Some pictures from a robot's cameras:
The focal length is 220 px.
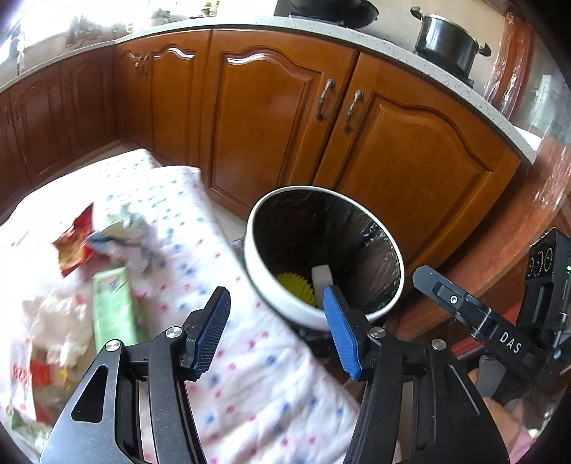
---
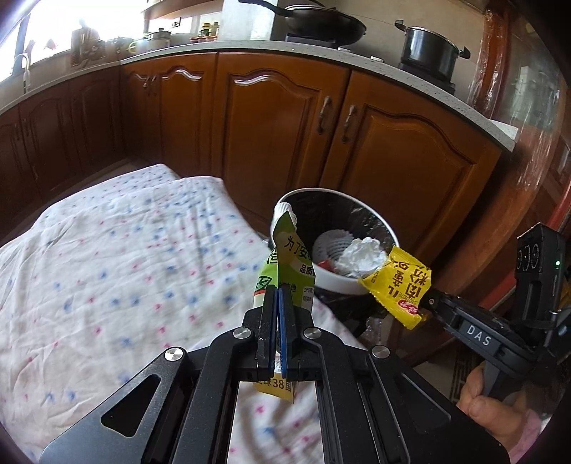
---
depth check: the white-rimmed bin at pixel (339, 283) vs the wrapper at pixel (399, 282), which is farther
the white-rimmed bin
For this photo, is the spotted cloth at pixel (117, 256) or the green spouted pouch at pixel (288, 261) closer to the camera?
the green spouted pouch
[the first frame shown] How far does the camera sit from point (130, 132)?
about 1010 millimeters
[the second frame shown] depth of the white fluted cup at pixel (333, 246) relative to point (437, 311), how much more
about 235 millimeters
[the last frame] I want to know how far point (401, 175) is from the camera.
about 512 millimeters
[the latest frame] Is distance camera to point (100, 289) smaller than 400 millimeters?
yes
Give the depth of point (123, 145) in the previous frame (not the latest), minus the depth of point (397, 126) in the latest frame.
709 millimeters
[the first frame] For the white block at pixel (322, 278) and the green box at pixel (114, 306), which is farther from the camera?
the white block
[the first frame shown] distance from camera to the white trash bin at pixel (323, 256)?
about 364 millimeters
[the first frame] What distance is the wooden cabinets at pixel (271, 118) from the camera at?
about 553 millimeters
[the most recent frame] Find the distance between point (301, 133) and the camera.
about 600 millimeters
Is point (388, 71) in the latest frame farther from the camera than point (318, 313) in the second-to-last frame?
yes
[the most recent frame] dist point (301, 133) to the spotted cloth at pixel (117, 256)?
about 567 millimeters
